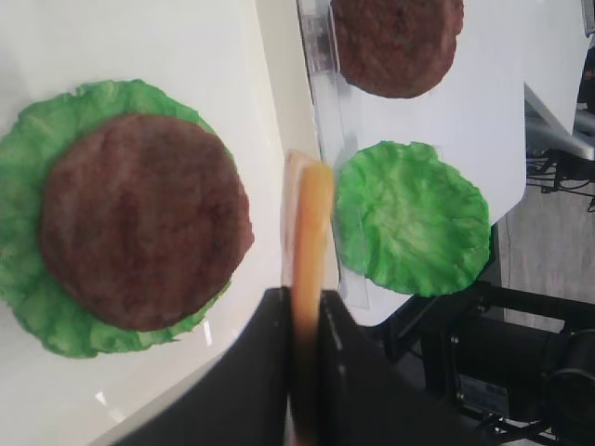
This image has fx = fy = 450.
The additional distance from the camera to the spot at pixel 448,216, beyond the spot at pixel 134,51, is nine centimetres.
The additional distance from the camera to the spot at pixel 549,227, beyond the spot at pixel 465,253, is three hundred one centimetres.
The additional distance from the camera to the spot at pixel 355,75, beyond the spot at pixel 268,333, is twenty-two centimetres.
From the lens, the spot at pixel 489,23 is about fifty-three centimetres away.
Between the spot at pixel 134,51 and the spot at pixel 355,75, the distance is fifteen centimetres.
